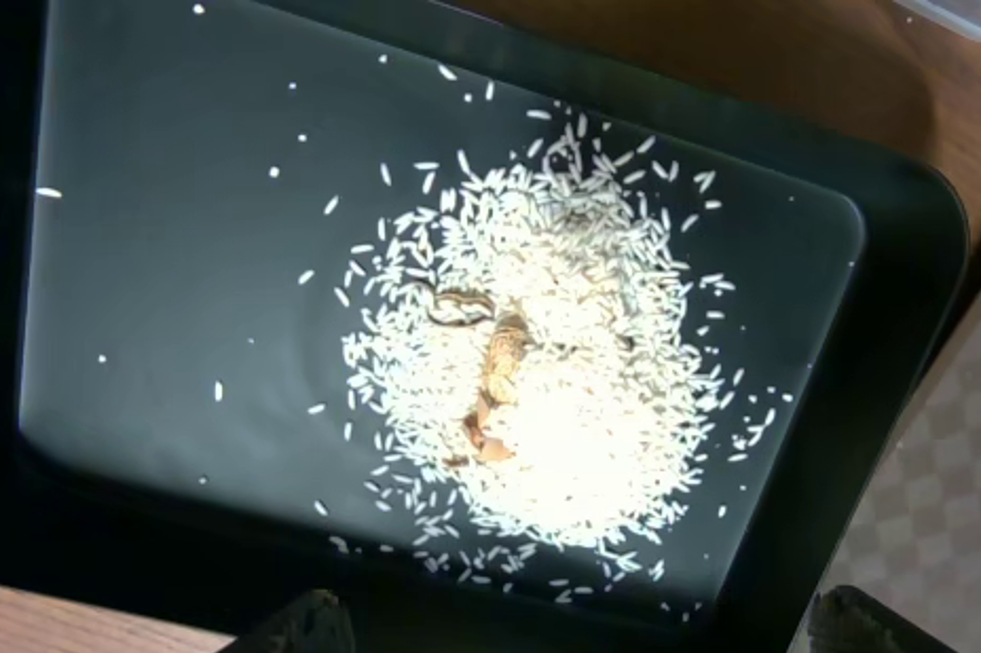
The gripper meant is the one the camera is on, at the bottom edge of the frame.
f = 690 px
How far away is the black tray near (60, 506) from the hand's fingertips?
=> I'd put it at 21.8 cm.
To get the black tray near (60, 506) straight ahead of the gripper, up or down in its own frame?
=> Move the gripper down.
